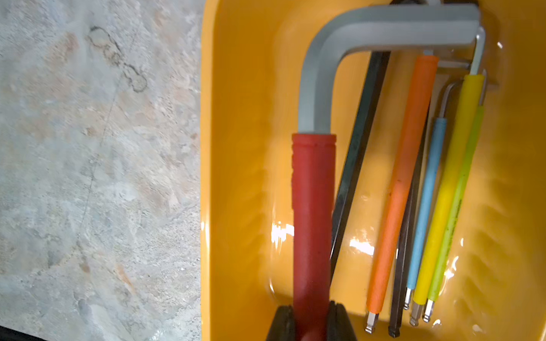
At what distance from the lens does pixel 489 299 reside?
12.8 cm

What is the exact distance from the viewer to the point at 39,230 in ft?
0.875

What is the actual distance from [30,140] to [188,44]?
0.169 metres

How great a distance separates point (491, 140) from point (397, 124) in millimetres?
53

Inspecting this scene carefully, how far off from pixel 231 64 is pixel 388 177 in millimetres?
112

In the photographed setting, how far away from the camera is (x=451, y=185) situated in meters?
0.138

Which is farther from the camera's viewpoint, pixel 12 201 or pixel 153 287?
pixel 12 201

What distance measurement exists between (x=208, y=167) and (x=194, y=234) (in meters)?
0.110

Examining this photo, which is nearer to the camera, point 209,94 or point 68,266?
point 209,94

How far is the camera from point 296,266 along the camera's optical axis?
8.1cm

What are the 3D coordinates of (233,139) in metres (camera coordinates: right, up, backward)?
(-0.020, 0.015, -0.140)

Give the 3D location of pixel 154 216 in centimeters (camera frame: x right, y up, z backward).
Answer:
(-9.6, -3.6, -22.6)

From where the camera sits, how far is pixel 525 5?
0.347ft

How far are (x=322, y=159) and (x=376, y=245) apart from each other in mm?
122

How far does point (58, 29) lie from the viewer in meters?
0.214

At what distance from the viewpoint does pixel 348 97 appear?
0.156 m

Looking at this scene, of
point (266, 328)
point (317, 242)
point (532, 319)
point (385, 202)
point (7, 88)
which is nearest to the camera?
point (317, 242)

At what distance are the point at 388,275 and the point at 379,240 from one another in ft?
0.075

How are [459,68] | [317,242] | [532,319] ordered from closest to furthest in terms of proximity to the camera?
[317,242] < [532,319] < [459,68]

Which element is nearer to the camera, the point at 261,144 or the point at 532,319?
the point at 532,319

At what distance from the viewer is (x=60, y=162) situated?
0.791ft

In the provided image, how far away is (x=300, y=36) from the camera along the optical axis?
157 millimetres

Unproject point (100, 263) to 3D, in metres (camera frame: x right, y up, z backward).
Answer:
(-0.156, -0.080, -0.255)
